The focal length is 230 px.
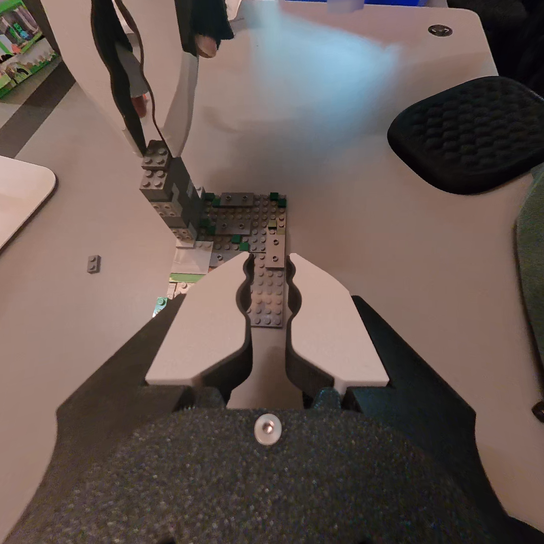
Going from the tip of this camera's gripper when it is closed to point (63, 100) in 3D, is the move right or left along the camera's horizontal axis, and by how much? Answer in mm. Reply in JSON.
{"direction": "left", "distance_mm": 276}

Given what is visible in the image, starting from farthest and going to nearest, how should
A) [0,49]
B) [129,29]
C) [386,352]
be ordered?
[129,29], [0,49], [386,352]

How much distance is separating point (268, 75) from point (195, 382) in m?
0.40

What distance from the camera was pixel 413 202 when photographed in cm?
22.7

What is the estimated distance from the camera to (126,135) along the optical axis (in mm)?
142

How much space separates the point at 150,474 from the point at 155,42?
0.577 feet

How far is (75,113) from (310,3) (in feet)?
1.40

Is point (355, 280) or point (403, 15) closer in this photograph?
point (355, 280)

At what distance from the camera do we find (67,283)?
0.20 m

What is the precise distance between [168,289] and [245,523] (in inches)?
6.91

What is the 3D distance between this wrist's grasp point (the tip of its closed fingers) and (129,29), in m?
0.46

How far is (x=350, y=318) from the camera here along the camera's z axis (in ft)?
0.27

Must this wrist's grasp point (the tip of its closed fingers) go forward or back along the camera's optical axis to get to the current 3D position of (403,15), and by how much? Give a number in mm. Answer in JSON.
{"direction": "forward", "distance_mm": 227}

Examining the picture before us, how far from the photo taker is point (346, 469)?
0.143 ft

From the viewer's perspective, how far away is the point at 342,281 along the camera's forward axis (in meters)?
0.20

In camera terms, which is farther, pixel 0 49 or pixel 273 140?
pixel 0 49

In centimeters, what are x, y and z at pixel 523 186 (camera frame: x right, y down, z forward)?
(25.4, -8.6, 23.1)

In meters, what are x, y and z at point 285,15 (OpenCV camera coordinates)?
(0.022, -0.429, 0.381)

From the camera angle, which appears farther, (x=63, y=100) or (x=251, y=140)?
(x=63, y=100)

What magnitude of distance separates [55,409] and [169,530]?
0.19 m

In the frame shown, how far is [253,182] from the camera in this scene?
0.24m

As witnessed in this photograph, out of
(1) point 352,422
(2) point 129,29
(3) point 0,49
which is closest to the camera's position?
(1) point 352,422

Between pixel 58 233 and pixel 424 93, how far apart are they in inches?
17.73

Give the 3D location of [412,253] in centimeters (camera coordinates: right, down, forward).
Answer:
(12.6, -1.7, 20.5)

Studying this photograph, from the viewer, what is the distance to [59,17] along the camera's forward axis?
0.373 ft

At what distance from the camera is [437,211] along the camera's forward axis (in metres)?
0.22

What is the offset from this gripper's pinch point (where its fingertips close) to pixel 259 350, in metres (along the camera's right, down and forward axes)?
(-0.008, 0.069, 0.032)
